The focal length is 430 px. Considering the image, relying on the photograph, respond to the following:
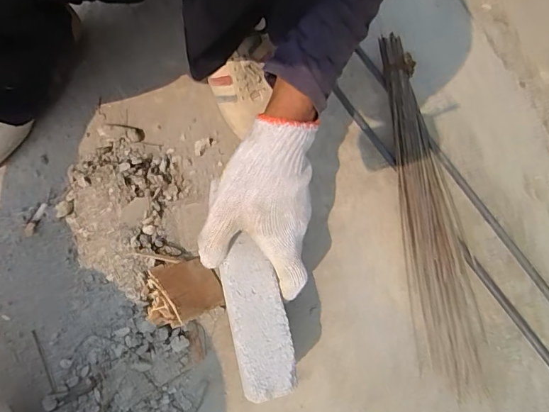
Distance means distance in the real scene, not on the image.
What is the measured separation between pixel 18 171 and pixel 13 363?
21.6 cm

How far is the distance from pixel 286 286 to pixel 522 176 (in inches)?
13.84

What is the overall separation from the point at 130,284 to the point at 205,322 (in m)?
0.087

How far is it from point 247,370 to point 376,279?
194mm

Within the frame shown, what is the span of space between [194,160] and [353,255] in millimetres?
220

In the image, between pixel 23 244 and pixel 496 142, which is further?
pixel 496 142

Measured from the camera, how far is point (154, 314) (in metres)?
0.409

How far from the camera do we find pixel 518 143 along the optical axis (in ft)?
1.785

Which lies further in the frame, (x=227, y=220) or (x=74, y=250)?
(x=74, y=250)

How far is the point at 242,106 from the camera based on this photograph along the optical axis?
0.511 meters

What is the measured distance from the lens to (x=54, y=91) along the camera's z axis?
523mm

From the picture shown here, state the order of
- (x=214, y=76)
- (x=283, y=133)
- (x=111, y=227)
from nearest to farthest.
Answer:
(x=283, y=133) < (x=111, y=227) < (x=214, y=76)

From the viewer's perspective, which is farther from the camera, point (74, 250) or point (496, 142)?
point (496, 142)

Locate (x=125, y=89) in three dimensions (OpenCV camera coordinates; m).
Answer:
(-0.192, -0.149, 0.551)

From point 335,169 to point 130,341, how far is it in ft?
0.986

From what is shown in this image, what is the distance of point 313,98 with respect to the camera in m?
0.336

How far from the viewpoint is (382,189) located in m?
0.520

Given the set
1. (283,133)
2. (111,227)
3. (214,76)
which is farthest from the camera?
(214,76)

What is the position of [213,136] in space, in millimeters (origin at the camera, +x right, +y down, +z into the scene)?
(-75, -86, 530)

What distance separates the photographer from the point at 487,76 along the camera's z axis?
58.5cm

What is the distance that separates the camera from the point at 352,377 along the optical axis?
447 mm

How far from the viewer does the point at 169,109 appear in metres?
0.545

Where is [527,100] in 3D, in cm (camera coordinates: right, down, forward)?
(33.5, -14.0, 57.0)
